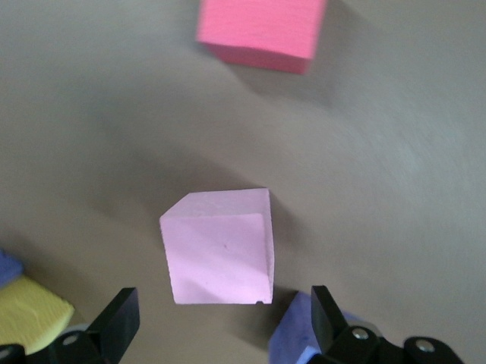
- Scanning the photo from top to bottom, which of the pink block at (216,233) or the yellow block at (34,315) would you reach last?
1: the pink block 2: the yellow block
- 2
- A mislabeled point sits on the yellow block at (34,315) although it was supposed to mark the pink block at (216,233). Is the mistake an offset to the right or left?
1: left 2: right
- 1
- If the picture were rotated 90 degrees to the right, would the yellow block at (34,315) sit below or above the pink block at (216,233)?
1: below 2: above
- 2
- If the pink block at (216,233) were moved to exactly where the yellow block at (34,315) is, would it look bigger in the photo?
1: no 2: yes
- 1
- From the camera's own point of view, is the purple block at (11,267) toward its left or right?
1: left 2: right
- 1
- A time-of-flight sensor at the camera times light round trips. Which gives the shorter round trip: the yellow block at (34,315) or the pink block at (216,233)?
1: the yellow block 2: the pink block
- 2
